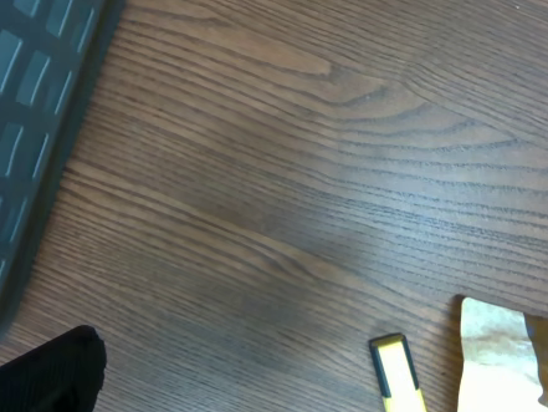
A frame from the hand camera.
<question>What distance separates the point at (426, 214) from the camera, in mm?</question>
<answer>258</answer>
<question>please estimate depth for the point at (373, 97)
Answer in mm.</question>
<answer>263</answer>
<question>The point at (310, 191) is how far from the camera, in mm?</question>
<answer>266</answer>
<question>Tell me the distance from the viewpoint to the point at (451, 249). Answer in mm.</question>
<answer>256</answer>
<question>What depth would a depth sensor at the camera report for the point at (433, 149), in mm?</question>
<answer>259</answer>
<question>How much distance separates the camera from the point at (390, 16), in mm?</question>
<answer>264</answer>
<question>Depth reading at the point at (451, 167), in mm?</question>
<answer>257</answer>
